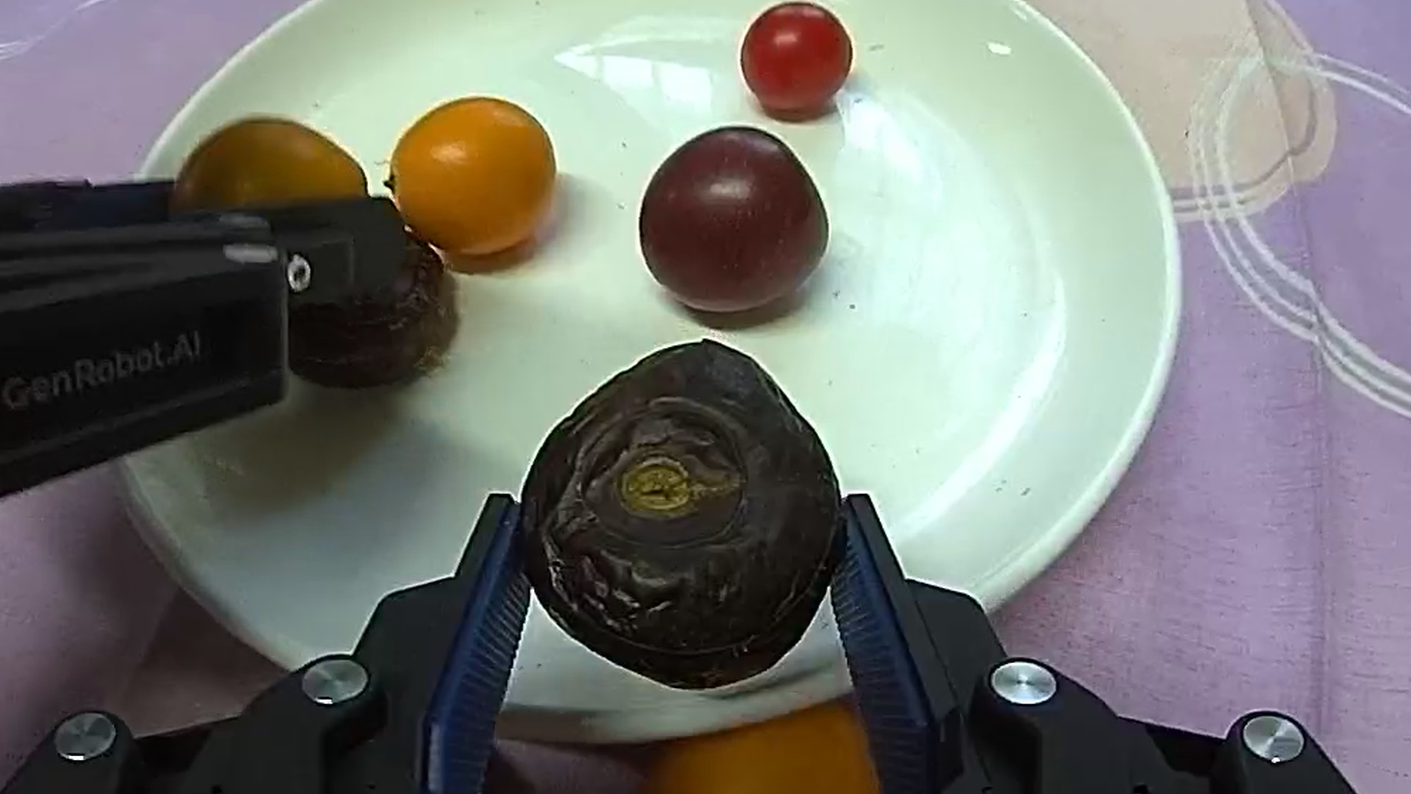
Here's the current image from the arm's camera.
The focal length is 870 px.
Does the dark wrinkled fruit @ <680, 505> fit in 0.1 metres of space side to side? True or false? true
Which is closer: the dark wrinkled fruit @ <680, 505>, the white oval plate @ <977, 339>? The dark wrinkled fruit, I think.
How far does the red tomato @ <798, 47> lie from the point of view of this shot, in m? The camera is 0.223 metres from the red tomato @ <798, 47>.
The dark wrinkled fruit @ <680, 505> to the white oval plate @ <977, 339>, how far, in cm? Approximately 10.1 centimetres.
